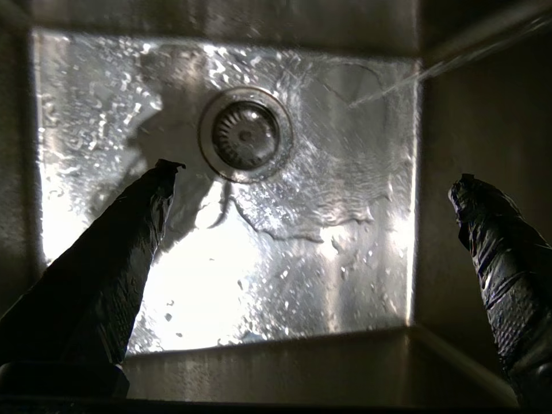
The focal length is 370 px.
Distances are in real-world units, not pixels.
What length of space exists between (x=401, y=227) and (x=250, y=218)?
21.1 cm

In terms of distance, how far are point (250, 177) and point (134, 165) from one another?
13.7 cm

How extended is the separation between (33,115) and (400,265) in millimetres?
488

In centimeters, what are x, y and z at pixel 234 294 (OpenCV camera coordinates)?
(-5.3, 11.2, 48.2)

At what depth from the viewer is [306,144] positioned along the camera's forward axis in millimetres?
484

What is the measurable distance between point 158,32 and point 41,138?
17.1 centimetres

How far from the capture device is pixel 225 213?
0.471 metres

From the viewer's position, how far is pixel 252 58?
0.451m

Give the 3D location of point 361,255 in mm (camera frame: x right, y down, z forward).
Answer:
(118, 66, 519)

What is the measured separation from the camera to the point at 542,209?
1.104ft

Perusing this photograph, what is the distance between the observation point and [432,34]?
16.73 inches

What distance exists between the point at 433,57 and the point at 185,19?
298mm

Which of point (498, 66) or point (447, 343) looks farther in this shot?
point (447, 343)

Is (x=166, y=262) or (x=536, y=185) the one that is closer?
(x=536, y=185)

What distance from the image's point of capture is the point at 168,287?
0.462 metres

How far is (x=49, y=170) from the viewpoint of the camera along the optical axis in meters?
0.410

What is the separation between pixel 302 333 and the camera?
509 millimetres

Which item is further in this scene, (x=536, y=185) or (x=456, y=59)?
(x=456, y=59)

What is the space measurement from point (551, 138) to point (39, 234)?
0.518 m

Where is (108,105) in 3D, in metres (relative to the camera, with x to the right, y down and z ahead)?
(-0.186, -0.112, 0.415)

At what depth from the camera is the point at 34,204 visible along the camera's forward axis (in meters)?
0.405
